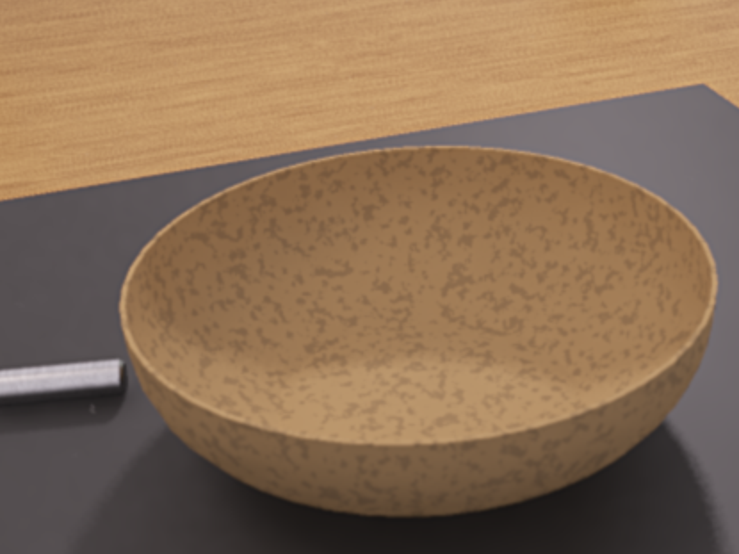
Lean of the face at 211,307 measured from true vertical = 44 deg
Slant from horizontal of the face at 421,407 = 0 deg
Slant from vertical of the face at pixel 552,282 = 56 deg
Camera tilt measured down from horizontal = 30 deg
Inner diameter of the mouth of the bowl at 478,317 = 13.9 cm
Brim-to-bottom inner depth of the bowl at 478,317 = 3.9 cm
